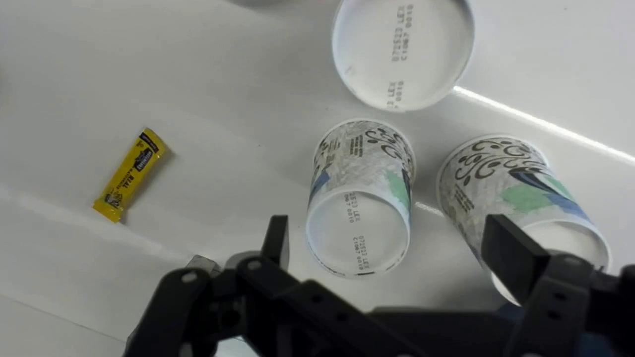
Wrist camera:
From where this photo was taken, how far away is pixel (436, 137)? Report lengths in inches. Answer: 11.5 inches
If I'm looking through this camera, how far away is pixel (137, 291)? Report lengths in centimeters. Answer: 40.5 centimeters
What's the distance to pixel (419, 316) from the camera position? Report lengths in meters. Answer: 0.094 meters
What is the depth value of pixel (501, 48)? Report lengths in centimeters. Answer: 26.1 centimeters
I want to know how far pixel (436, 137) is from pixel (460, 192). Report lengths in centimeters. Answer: 5.4 centimeters
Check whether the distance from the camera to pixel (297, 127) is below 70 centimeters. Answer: Yes
